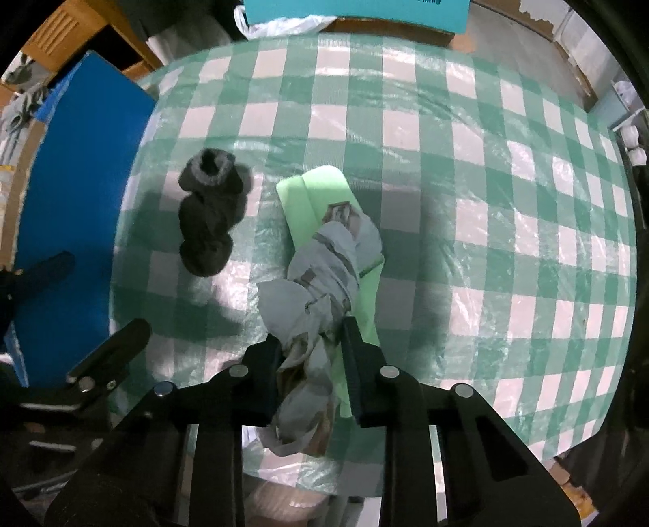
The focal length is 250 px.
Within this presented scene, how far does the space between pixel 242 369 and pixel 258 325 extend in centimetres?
9.6

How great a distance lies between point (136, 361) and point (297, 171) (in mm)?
216

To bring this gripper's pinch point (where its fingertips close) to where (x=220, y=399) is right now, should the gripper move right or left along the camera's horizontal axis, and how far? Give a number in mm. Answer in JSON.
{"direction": "left", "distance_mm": 30}

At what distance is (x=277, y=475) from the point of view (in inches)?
5.42

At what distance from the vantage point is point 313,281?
0.412ft

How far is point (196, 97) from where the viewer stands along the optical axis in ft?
0.606

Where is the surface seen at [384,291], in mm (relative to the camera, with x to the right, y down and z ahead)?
(49, 20, 168)

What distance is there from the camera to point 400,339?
0.532ft

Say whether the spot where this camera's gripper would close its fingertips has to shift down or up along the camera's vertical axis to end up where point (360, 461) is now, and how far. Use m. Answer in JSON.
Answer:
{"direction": "down", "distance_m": 0.110}

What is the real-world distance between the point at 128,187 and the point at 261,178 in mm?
140

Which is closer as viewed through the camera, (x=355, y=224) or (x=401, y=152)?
(x=355, y=224)

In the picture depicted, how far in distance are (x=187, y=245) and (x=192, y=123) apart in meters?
0.119

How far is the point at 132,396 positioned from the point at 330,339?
0.214 meters

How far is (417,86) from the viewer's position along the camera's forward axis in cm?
16.4

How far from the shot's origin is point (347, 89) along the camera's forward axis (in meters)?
0.174

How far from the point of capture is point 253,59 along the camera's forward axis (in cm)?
18.0

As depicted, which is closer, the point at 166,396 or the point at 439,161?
the point at 166,396

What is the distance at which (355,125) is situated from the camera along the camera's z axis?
17.5cm

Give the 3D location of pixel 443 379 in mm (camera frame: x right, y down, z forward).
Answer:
(95, 86, 151)

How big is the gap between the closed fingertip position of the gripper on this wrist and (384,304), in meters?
0.061

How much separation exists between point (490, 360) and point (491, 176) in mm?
149

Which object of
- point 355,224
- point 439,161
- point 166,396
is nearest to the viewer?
point 166,396

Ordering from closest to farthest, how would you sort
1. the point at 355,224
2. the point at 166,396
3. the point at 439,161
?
the point at 166,396 → the point at 355,224 → the point at 439,161

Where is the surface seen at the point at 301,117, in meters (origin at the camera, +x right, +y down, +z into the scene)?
(-0.010, -0.118, 0.180)

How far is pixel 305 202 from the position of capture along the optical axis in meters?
0.174

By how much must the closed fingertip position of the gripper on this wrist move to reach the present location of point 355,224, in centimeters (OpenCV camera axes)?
(2.4, -5.9, 1.7)

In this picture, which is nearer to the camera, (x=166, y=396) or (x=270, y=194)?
(x=166, y=396)
